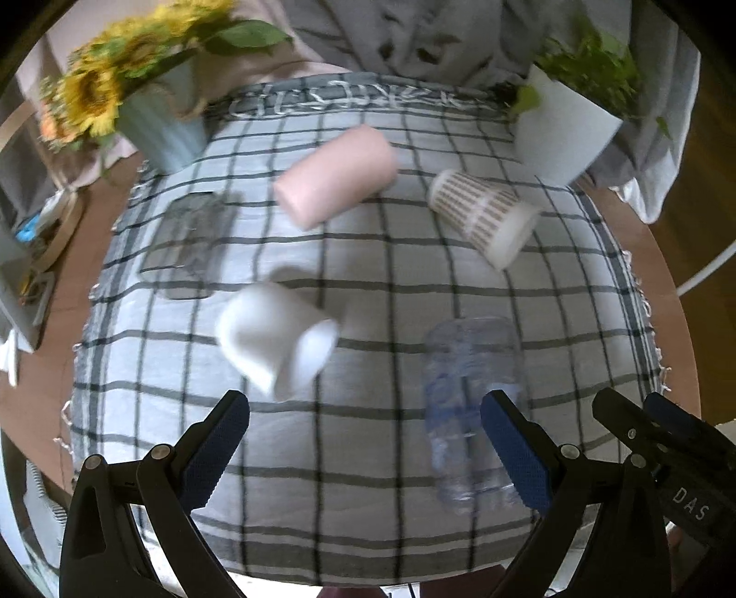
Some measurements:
depth of the checked paper cup at [483, 221] relative to the white cup at [275, 338], how much more
(Unit: centimeters) Just the number. 6.0
How far is the point at [403, 271] from me, looking through this camera, in centimeters? Just the number. 25.0
Looking at this photo, what's the depth of the point at [313, 162], in centimeters? Just the number. 22.2
Camera distance of the checked cloth at [391, 294], in centimeters? Just the number. 24.1
What's the straight distance from the checked cloth at [391, 294] over to the checked paper cup at [483, 221], in centimeters? Just the number. 10.3
